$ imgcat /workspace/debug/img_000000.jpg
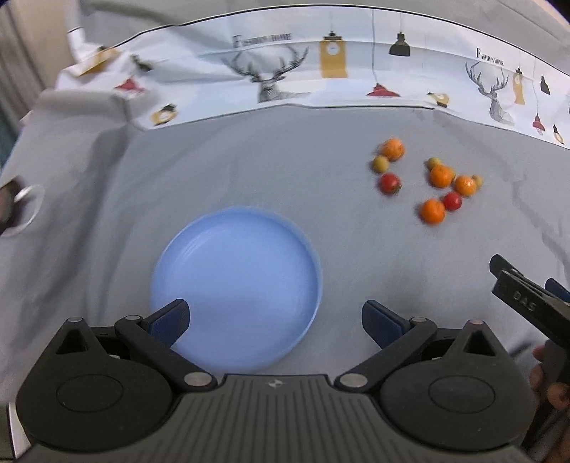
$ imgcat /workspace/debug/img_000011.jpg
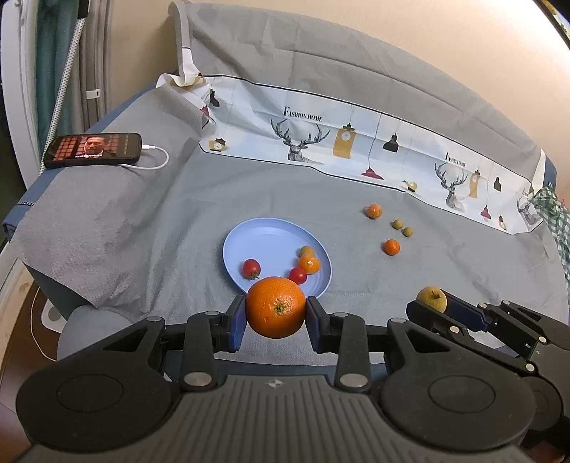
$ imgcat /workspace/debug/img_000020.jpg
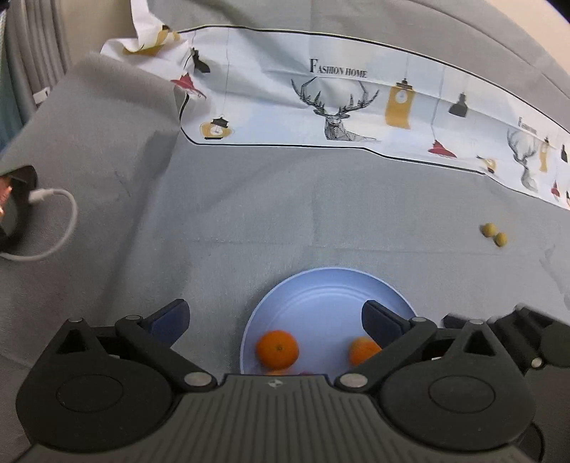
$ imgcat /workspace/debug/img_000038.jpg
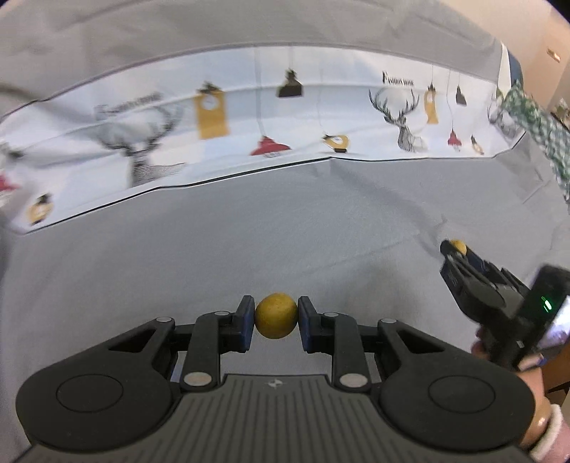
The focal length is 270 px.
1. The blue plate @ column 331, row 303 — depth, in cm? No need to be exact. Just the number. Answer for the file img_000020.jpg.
27
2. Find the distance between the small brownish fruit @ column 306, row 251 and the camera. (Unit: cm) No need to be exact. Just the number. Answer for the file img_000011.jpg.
48
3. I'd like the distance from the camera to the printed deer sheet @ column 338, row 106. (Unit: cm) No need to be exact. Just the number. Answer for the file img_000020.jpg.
49
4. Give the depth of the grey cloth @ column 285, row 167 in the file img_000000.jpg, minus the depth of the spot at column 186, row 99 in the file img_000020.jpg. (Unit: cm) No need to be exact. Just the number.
7
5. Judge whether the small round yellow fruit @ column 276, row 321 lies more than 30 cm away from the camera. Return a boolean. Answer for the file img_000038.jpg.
False
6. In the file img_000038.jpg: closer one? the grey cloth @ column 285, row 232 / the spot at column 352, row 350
spot at column 352, row 350
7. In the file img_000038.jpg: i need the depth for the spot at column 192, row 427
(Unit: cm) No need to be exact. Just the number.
4
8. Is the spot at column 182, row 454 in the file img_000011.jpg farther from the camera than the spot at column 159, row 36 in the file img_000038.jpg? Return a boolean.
False
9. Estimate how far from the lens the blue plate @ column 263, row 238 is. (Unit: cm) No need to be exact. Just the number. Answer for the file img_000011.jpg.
50
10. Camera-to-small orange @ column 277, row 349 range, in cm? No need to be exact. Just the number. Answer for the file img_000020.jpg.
21
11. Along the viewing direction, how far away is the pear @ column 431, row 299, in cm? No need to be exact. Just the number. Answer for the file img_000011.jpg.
17
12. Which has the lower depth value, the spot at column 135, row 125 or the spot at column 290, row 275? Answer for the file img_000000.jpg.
spot at column 290, row 275
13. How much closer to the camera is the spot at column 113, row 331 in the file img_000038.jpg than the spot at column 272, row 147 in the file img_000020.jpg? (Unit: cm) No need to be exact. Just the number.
16
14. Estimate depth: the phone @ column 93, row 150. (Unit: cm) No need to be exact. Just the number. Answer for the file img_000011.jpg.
30
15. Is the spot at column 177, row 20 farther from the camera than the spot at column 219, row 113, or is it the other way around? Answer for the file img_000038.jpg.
spot at column 219, row 113
